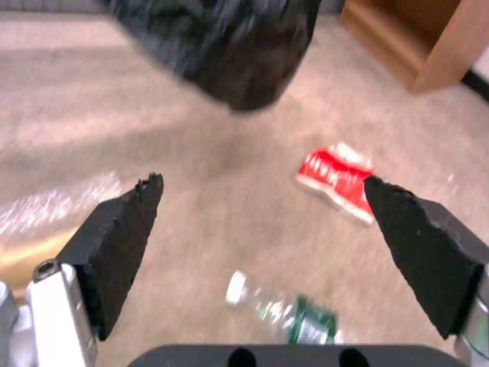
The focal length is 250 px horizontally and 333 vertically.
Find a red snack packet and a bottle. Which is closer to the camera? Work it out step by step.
Red snack packet: pixel (335, 171), depth ≈ 52.5 cm
Bottle: pixel (301, 322), depth ≈ 32.2 cm
Comparison: 32.2 < 52.5
Closer to the camera: bottle
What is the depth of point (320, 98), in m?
0.72
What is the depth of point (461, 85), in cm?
96.1
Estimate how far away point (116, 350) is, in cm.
31.9
